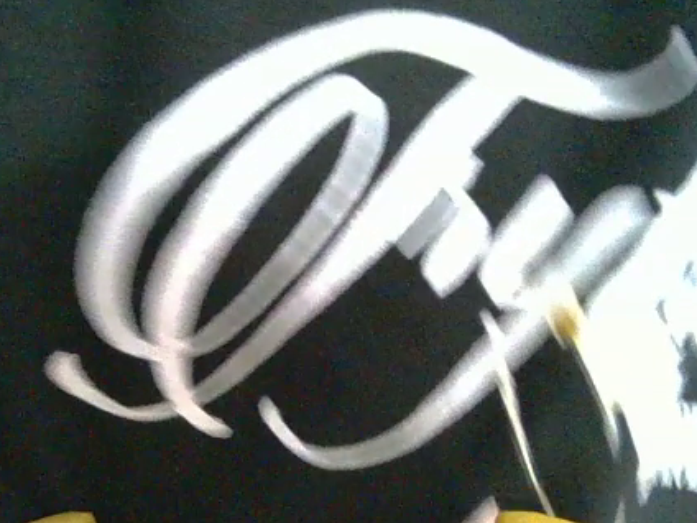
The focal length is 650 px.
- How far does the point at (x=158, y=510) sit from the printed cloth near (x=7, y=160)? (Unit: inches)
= 2.1
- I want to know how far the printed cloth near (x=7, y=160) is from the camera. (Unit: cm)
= 8.0
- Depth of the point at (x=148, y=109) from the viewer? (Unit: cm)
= 8.9
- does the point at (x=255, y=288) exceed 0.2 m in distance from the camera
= No.
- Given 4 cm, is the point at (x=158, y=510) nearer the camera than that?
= No.
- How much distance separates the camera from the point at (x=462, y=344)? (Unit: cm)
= 11.6
